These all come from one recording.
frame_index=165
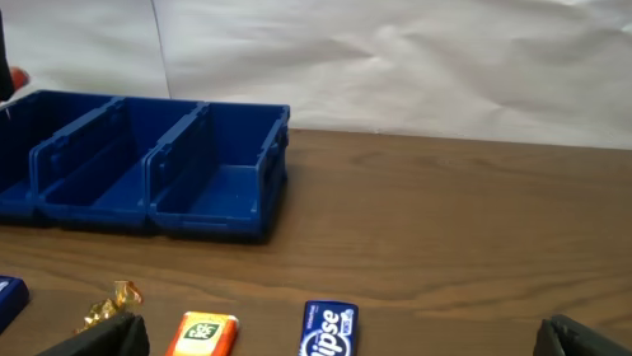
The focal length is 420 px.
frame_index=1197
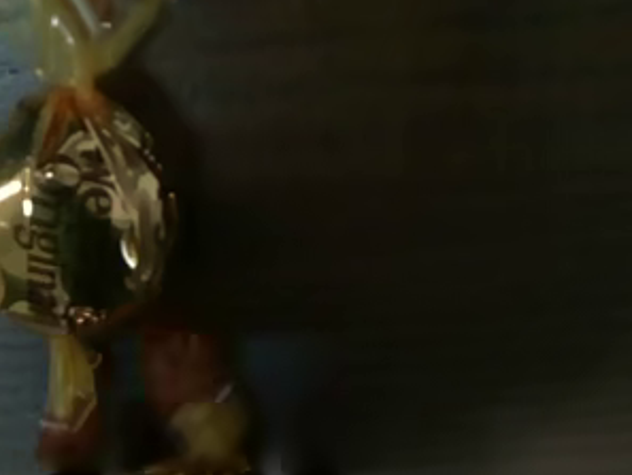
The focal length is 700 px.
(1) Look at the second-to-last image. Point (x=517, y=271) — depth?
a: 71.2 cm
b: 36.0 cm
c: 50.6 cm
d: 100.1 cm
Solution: b
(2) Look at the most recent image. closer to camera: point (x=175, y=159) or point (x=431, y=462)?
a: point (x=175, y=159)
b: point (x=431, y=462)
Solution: a
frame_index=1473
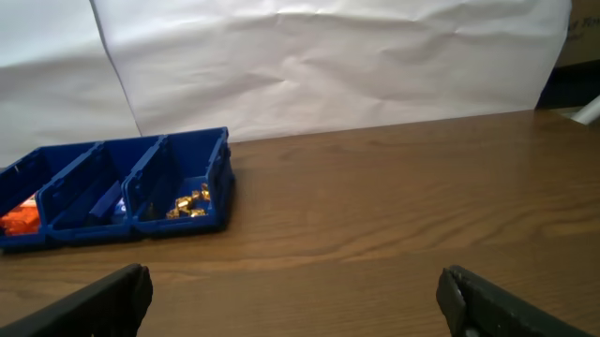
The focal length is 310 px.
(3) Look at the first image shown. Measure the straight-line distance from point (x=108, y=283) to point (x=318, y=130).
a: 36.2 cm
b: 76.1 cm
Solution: a
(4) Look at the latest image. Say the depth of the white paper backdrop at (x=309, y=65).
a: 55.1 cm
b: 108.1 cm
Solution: a
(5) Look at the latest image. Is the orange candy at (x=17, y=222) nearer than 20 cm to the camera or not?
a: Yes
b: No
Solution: b
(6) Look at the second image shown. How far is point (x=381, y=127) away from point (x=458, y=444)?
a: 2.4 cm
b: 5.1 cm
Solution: b
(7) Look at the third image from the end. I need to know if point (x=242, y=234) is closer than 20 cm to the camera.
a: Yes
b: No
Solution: b
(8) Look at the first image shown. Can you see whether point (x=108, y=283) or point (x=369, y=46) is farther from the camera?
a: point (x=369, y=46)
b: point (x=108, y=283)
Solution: a
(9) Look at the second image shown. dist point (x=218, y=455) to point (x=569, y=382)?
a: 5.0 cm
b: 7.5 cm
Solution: a
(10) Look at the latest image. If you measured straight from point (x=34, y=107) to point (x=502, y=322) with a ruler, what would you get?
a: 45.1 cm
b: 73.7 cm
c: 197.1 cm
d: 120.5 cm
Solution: b
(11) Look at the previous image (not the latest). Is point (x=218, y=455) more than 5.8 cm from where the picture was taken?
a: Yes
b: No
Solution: a
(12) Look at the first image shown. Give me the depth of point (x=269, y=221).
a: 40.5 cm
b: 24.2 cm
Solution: a
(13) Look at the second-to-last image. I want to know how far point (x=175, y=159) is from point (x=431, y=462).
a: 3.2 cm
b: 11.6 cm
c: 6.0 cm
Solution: c
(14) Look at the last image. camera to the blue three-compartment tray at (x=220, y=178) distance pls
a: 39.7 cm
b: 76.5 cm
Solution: a
